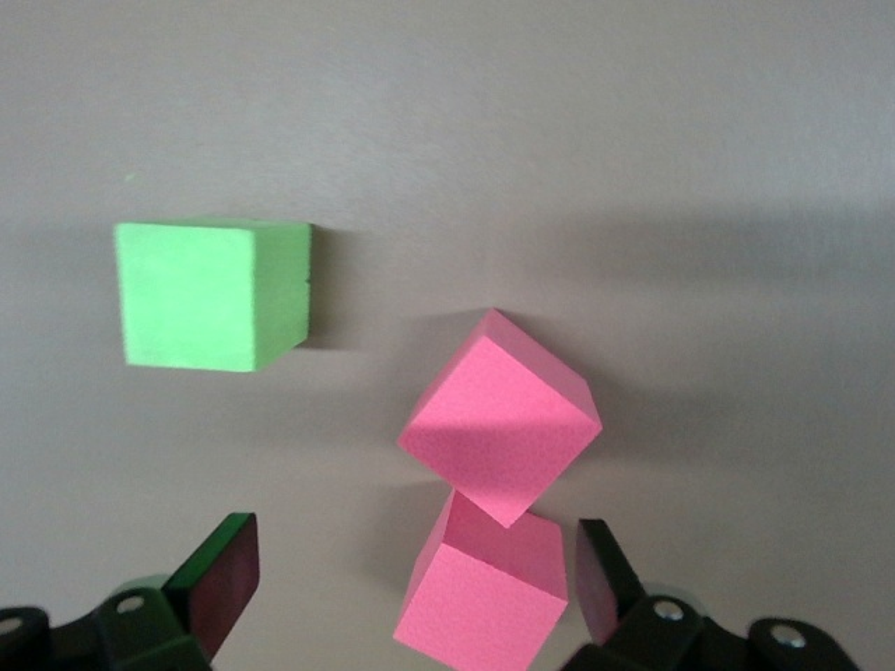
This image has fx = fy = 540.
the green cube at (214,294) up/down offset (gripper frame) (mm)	76 up
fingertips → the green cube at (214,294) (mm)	129
